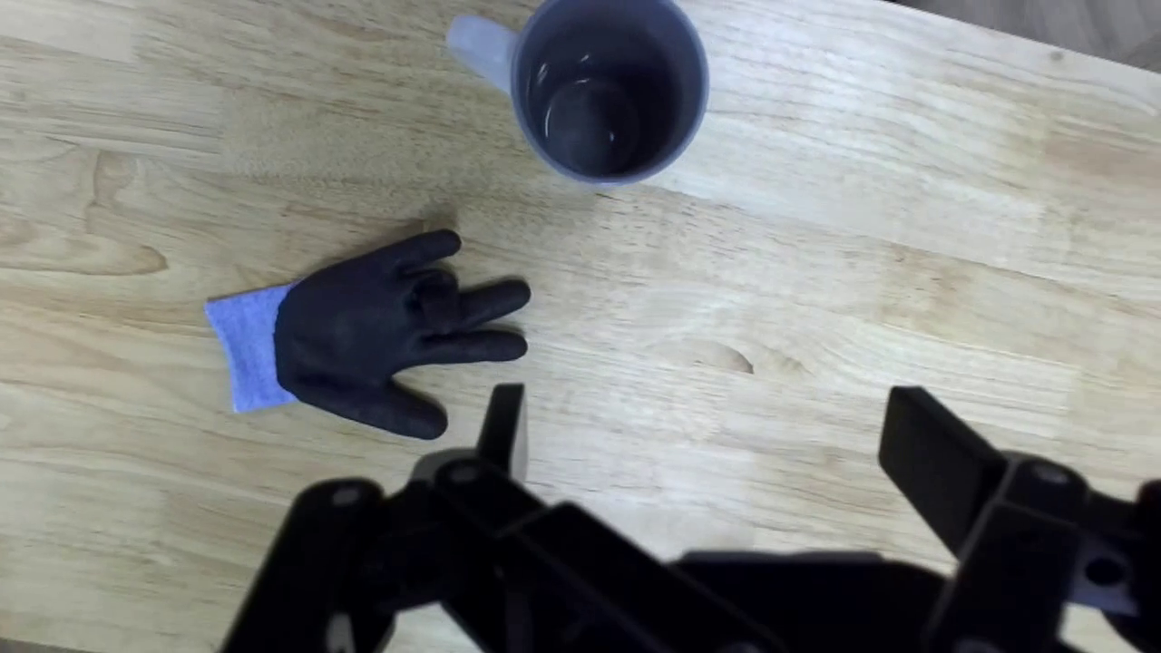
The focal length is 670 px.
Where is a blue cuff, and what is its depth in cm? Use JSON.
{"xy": [243, 314], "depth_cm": 40.9}
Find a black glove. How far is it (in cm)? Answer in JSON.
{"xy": [376, 316], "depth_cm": 39.9}
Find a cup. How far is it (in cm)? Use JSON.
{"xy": [599, 71], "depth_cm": 37.7}
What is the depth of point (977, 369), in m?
0.444
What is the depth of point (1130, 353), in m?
0.448
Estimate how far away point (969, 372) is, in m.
0.444
